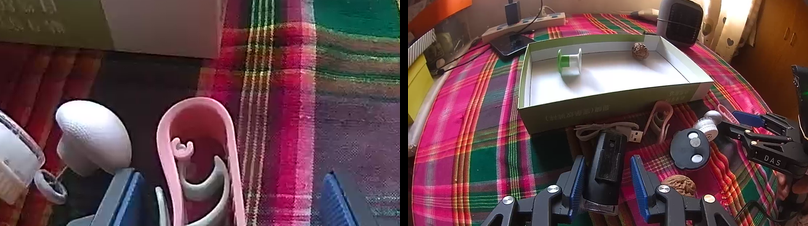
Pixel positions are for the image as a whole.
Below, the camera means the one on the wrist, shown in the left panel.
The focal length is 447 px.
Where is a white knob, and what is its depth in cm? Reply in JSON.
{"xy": [91, 136], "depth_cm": 11.3}
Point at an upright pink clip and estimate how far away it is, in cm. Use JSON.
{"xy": [166, 159], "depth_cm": 11.8}
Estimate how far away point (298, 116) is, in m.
0.142
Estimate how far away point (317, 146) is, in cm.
13.6
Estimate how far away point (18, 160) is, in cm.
11.2
